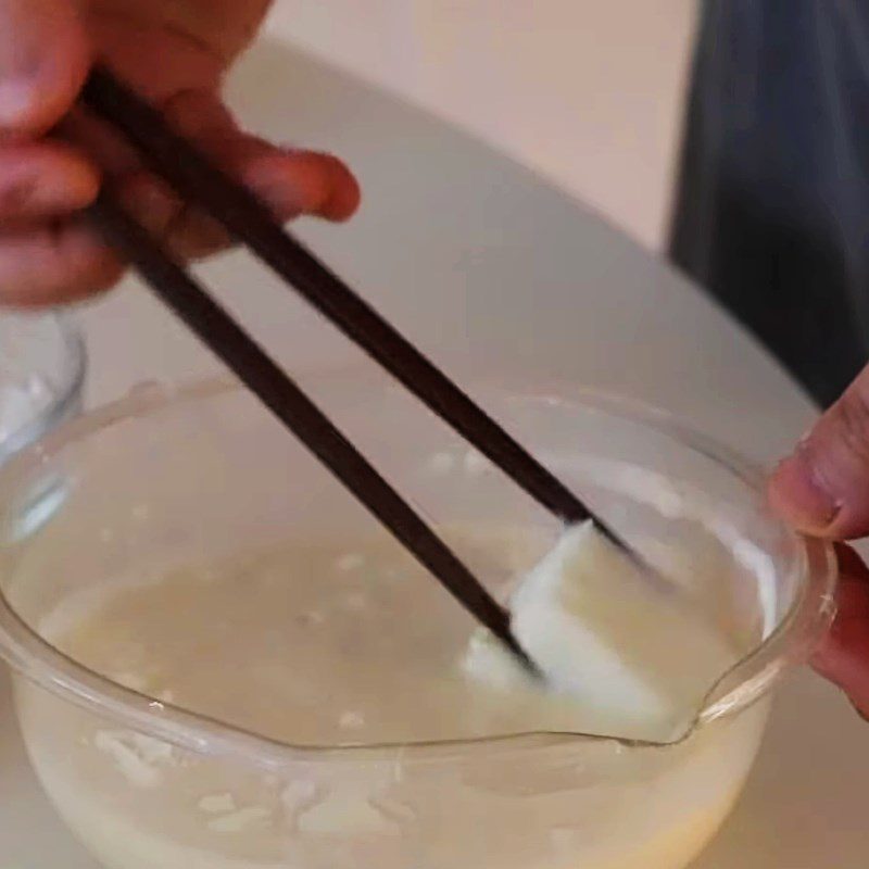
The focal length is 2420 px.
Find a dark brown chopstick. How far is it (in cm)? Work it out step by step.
Pixel: (326, 291)
Edges: (91, 78), (634, 556)
Apparent size = sqrt((634 - 91)**2 + (556 - 78)**2) = 723 px
Actual size ~ 15.0 cm
Distance = focal length * actual size / apparent size = 2420 * 15.0 / 723 = 50.2 cm
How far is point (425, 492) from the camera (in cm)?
58.9
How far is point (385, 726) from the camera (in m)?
0.484
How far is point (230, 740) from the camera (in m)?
0.433
